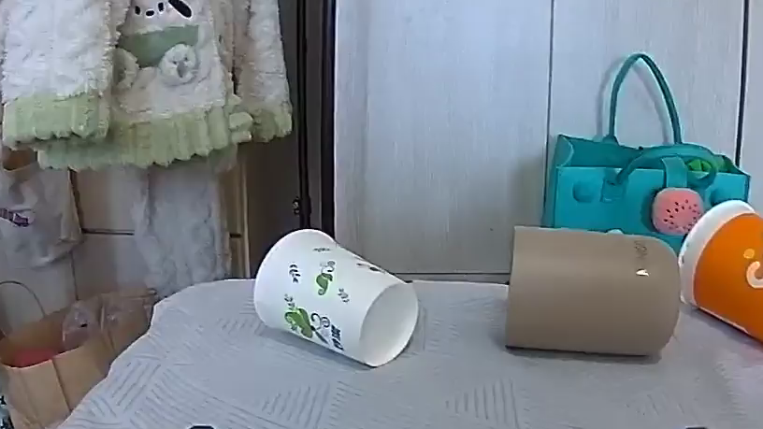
Which half of the picture (right or left) would you mask so that the orange cup at (753, 278) stays visible?
(1) right
(2) left
2
Would the tan cup at (602, 294) have to move leftward in the picture to reach its centre?
(1) yes
(2) no
1
Is the orange cup at (753, 278) farther from the left or right edge of the photo?
(1) right
(2) left
2
